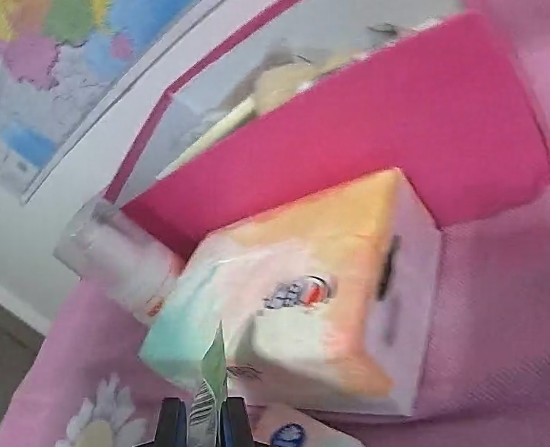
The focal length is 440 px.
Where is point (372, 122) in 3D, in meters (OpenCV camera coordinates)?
(0.039, -0.040, 0.168)

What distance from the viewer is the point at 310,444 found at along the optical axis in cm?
13.7

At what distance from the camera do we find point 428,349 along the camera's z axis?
0.535 ft

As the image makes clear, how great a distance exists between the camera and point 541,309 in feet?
0.460

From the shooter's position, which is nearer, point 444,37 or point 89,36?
point 444,37

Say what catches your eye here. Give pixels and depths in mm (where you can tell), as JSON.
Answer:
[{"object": "open pink box", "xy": [352, 118], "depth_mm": 169}, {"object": "flat clear-wrapped packet", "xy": [213, 368]}]

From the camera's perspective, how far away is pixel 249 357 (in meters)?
0.153

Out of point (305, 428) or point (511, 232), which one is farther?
point (511, 232)

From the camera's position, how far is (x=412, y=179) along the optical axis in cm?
18.4

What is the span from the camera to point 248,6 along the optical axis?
1.199ft

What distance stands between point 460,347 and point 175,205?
0.165 m

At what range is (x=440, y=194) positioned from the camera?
18.7 centimetres

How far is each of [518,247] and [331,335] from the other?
9.7 centimetres

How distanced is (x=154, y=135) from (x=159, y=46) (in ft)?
0.409

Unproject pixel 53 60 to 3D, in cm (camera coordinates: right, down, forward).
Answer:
(-26.2, -21.4, 47.1)

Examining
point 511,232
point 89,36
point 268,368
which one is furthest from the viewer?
point 89,36

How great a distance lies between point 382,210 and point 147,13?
352 millimetres

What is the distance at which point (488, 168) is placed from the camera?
0.554 ft
